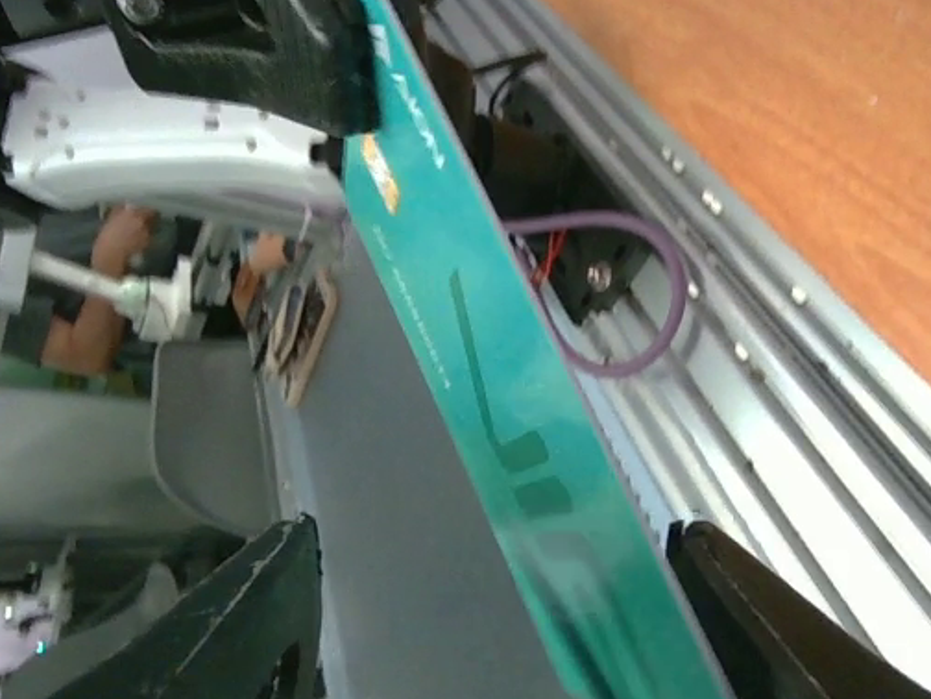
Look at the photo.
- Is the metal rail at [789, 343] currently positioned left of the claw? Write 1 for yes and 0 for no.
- 0
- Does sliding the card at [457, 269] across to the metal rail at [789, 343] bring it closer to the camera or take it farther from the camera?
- farther
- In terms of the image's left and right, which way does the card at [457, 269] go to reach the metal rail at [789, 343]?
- right
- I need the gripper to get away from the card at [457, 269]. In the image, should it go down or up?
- down
